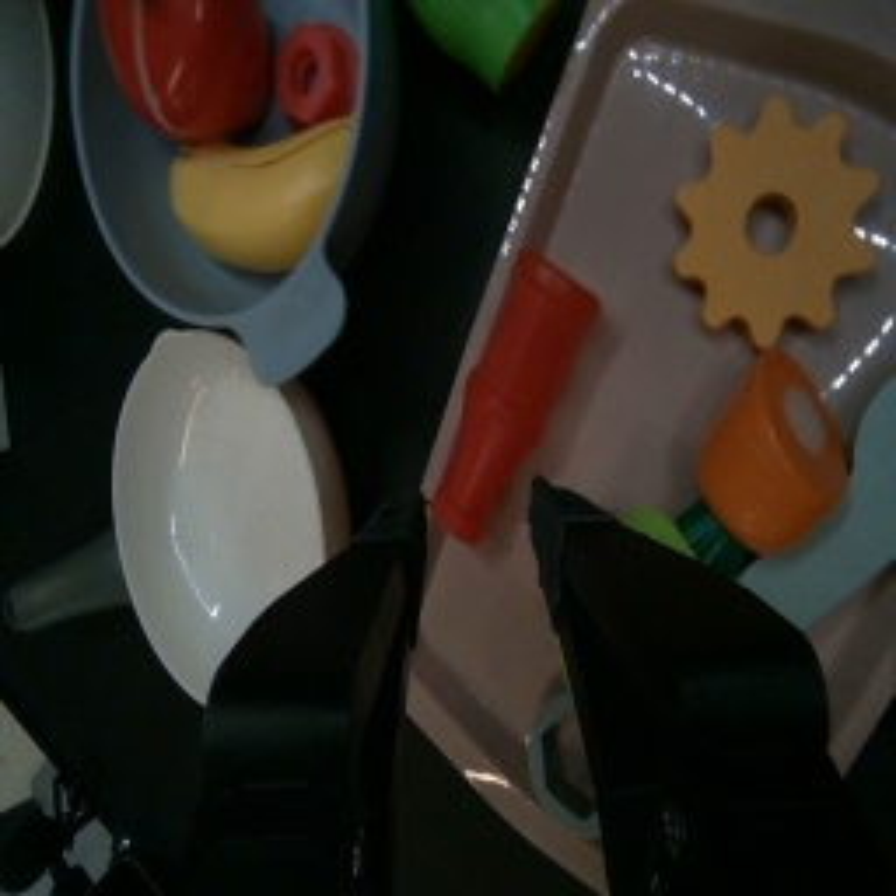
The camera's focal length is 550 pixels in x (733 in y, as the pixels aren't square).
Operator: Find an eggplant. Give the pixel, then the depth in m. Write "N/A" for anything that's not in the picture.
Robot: N/A
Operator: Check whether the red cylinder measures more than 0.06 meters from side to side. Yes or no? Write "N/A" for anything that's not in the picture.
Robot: No
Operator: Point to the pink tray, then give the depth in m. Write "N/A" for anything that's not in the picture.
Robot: [645, 106], 0.195 meters
